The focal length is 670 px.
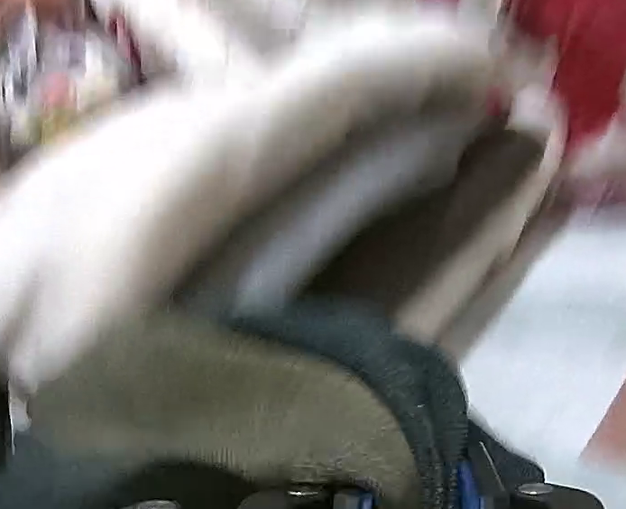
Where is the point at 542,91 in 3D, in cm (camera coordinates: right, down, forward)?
(18.0, -13.4, 50.7)

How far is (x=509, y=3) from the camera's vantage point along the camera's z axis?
19.38 inches

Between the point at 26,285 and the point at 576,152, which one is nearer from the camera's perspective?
the point at 26,285

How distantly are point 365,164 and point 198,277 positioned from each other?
113 millimetres

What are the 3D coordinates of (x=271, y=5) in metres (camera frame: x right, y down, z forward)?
(-0.053, -0.267, 0.692)

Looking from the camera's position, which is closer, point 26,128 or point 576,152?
point 576,152

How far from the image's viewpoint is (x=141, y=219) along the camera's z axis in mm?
274

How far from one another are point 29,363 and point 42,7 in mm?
597

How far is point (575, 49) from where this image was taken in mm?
467

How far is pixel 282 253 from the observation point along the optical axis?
306 millimetres

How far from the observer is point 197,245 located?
278 mm

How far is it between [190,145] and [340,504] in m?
0.224

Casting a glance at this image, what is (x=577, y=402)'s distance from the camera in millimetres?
332

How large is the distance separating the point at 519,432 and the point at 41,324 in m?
0.242

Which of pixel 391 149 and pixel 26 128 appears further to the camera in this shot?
pixel 26 128

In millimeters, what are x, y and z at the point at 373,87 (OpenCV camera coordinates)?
(30, -89, 349)

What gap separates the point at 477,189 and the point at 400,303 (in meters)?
0.101

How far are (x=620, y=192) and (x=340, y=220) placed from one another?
28.5 centimetres

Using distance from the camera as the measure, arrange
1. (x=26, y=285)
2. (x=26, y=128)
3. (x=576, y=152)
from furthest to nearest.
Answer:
(x=26, y=128) > (x=576, y=152) > (x=26, y=285)

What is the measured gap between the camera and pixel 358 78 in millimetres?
342

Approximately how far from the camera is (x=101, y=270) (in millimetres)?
267

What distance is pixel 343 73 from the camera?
0.339 metres

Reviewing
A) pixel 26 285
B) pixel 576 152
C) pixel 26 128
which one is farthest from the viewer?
pixel 26 128
